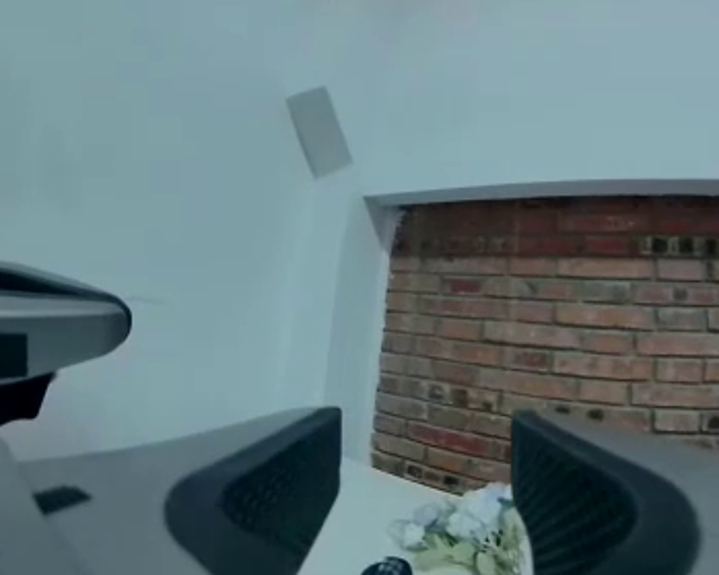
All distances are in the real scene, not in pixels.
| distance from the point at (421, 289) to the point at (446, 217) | 0.220 m |
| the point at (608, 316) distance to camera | 0.569 m |
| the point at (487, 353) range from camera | 0.727 m |
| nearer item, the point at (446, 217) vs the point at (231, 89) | the point at (231, 89) |
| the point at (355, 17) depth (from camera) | 0.716 m |
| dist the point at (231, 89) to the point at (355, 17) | 0.425 m |
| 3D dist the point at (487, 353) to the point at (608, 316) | 0.309 m |
